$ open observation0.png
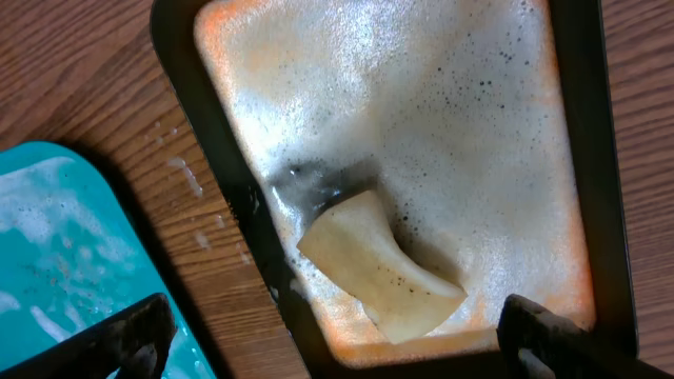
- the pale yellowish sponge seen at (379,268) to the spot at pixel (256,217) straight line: 79 millimeters
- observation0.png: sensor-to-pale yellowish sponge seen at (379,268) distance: 195 millimeters
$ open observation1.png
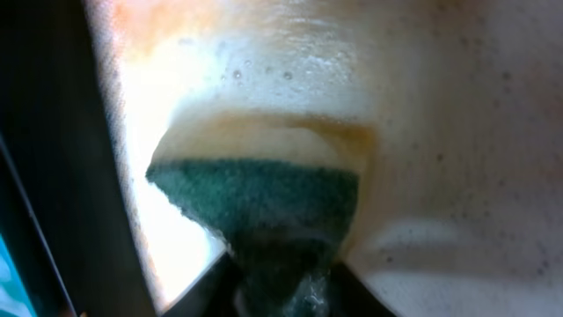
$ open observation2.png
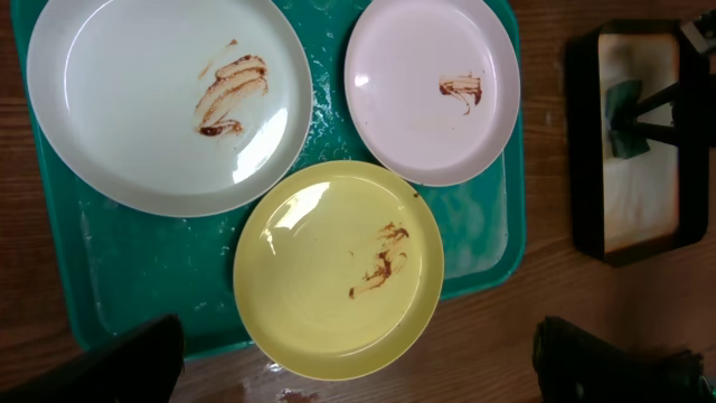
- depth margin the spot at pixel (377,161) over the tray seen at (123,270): 64 millimeters
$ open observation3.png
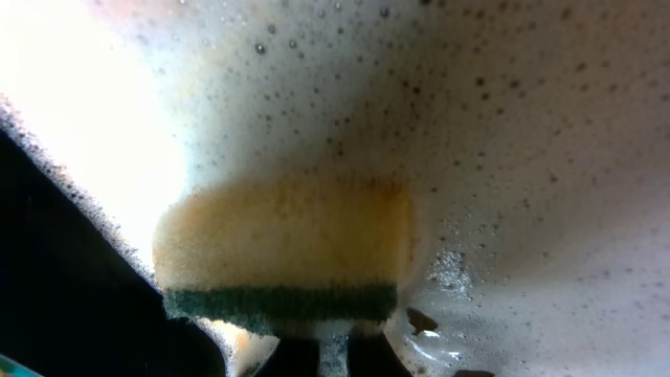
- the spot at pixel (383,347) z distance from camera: 64 millimeters
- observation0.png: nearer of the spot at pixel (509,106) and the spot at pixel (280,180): The spot at pixel (509,106)
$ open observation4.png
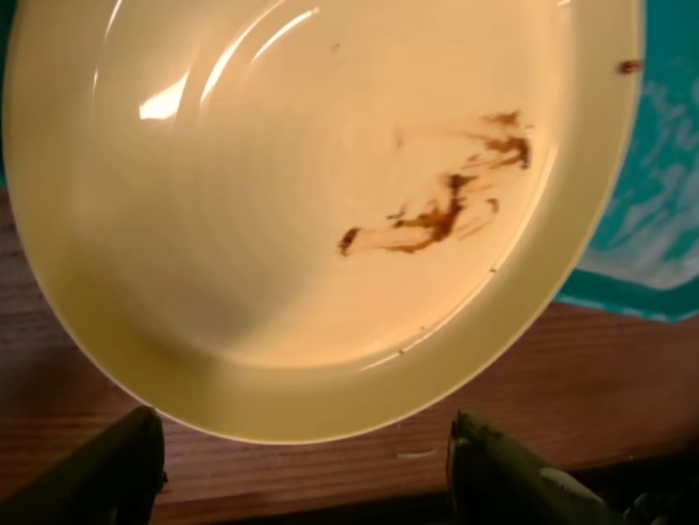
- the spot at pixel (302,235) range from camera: 152 millimeters
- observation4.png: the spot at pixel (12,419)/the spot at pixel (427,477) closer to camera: The spot at pixel (12,419)
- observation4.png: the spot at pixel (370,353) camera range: 189 millimeters
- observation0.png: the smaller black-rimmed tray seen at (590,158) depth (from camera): 171 millimeters
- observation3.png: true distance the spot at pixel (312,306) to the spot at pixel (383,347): 17 millimeters
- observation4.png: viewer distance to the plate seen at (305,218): 150 millimeters
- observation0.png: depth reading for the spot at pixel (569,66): 163 millimeters
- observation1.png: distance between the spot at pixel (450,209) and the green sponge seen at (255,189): 52 millimeters
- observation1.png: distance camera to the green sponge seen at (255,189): 70 millimeters
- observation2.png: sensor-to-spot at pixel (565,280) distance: 438 millimeters
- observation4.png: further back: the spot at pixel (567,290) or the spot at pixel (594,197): The spot at pixel (567,290)
